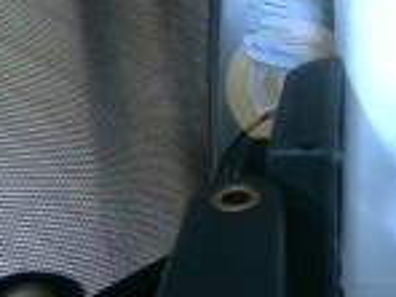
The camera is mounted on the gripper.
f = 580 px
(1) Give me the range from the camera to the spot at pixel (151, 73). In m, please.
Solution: 0.145
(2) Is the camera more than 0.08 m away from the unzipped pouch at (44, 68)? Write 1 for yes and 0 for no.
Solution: 1
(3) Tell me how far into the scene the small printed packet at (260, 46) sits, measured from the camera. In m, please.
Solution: 0.122
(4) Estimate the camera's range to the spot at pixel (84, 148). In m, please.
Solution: 0.144
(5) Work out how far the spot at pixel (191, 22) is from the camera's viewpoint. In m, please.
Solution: 0.147
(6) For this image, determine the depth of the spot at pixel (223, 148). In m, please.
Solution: 0.121
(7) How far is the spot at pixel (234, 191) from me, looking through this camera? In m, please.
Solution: 0.075
